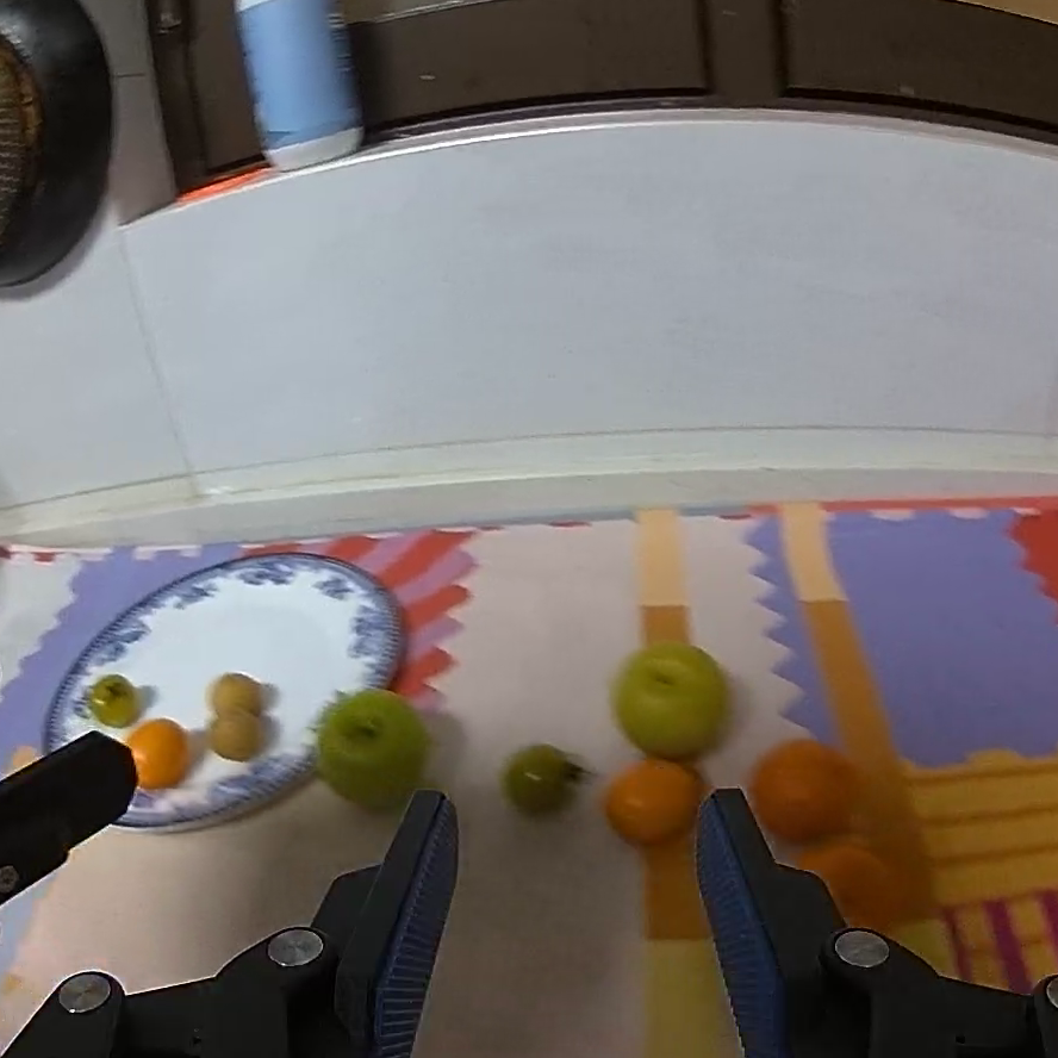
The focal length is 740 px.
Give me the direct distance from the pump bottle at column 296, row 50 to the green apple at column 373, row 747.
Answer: 37.3 centimetres or so.
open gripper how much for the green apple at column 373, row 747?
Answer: Something like 4.8 centimetres.
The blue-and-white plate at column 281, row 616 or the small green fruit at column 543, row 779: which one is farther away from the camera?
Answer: The blue-and-white plate, I'd say.
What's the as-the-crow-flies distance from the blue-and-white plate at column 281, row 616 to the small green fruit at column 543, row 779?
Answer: I get 21.8 centimetres.
